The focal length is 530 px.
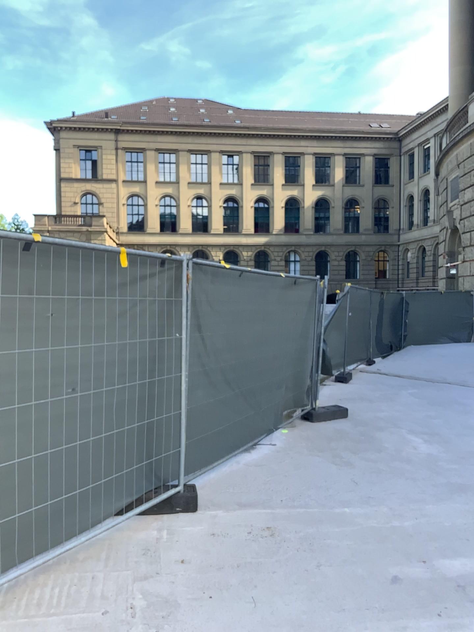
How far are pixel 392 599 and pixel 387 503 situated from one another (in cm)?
142

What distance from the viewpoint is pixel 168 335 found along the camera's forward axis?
4387 millimetres

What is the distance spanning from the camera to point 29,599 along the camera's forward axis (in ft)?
9.25

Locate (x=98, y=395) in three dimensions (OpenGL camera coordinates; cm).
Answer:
(-98, -62, -379)

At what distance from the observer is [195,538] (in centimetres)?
360

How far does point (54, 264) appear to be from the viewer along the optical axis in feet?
10.3

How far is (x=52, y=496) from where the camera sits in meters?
3.38

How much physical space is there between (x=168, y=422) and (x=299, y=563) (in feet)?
5.34

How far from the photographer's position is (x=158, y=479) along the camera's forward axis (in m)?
4.33

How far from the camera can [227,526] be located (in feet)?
12.5

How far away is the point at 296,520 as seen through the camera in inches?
155

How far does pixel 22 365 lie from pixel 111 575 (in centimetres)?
133

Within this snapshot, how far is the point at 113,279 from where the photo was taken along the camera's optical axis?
142 inches

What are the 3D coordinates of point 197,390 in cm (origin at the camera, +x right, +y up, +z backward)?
(-35, -73, -476)

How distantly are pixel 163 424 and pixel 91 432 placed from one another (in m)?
0.79

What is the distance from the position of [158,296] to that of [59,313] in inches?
38.1

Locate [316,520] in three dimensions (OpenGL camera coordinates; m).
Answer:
(0.60, -1.58, -3.95)
